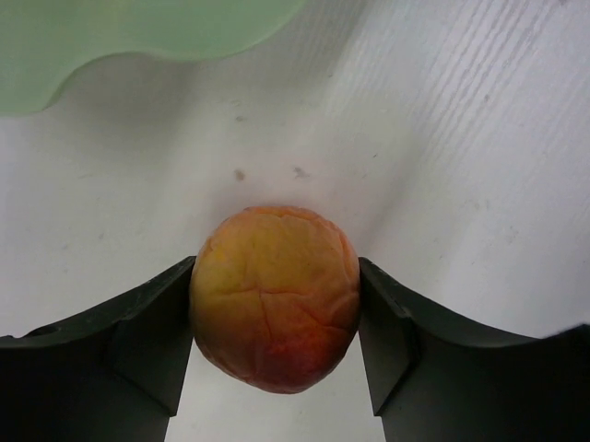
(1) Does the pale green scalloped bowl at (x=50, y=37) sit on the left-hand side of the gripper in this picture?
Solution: yes
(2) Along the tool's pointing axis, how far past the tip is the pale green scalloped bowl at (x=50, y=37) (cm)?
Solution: roughly 1.4 cm
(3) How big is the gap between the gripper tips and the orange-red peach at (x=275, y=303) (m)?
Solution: roughly 0.044 m
